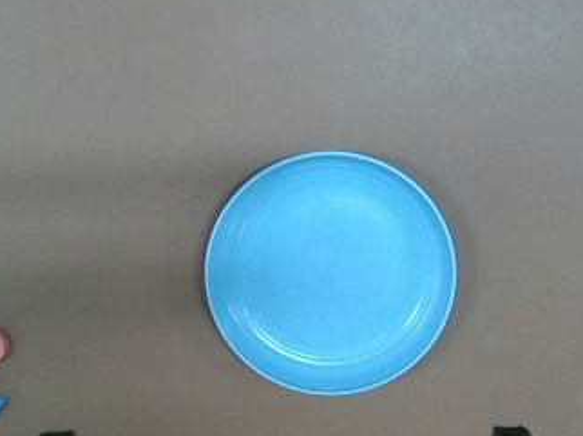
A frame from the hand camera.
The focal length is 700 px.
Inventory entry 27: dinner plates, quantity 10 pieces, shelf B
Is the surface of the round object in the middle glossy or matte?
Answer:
Glossy
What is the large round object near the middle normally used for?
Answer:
Serving or holding food
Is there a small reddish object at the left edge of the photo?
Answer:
Yes, partly in view
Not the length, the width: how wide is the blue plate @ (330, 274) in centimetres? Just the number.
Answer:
20.0
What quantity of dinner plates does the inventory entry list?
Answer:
10 pieces
